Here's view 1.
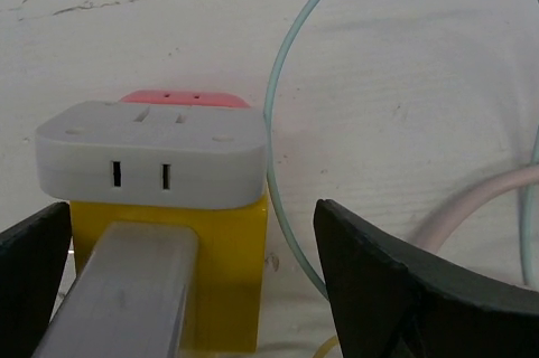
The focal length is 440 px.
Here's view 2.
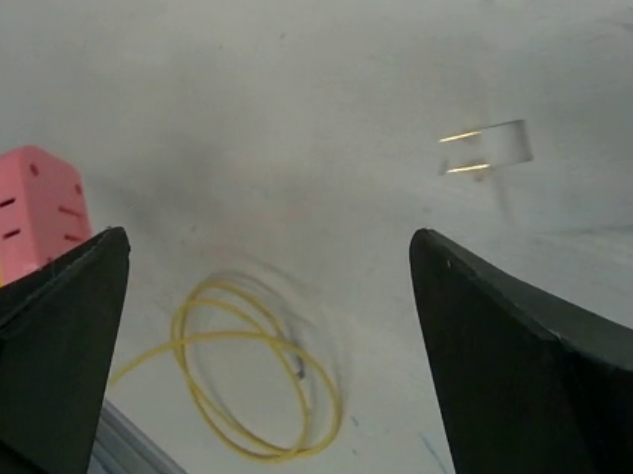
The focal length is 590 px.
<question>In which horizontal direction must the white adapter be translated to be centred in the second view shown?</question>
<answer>left</answer>
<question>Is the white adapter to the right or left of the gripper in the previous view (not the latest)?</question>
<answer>left</answer>
